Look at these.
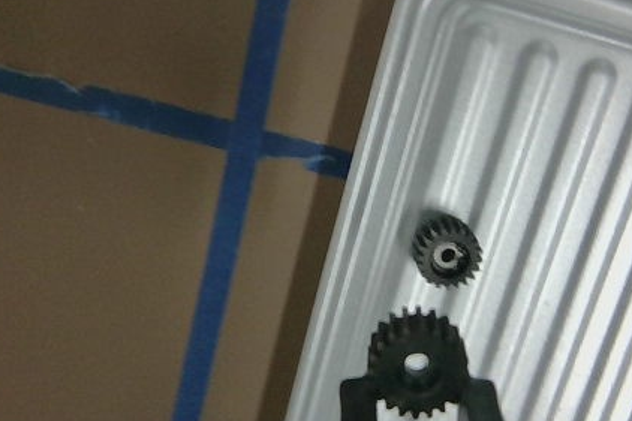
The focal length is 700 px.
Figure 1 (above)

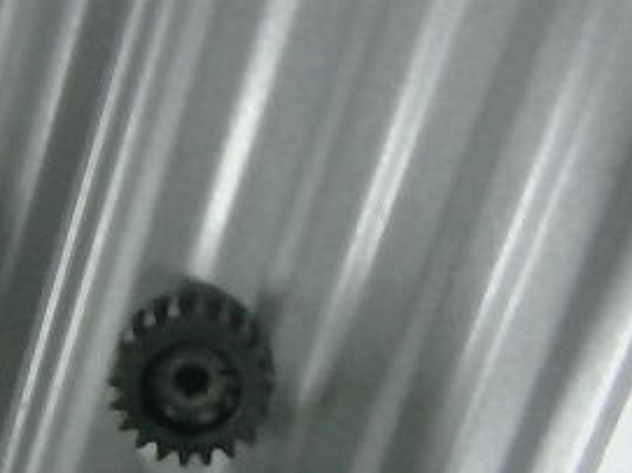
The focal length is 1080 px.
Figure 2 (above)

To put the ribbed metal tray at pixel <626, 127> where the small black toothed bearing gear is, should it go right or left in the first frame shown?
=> left
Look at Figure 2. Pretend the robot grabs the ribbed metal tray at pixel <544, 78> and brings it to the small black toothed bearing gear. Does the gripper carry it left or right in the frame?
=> left
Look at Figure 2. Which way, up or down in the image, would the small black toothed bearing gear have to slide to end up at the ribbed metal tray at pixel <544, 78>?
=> up
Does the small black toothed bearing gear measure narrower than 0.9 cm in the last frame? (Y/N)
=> N
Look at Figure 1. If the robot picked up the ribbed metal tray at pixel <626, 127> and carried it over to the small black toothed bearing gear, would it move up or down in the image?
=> down
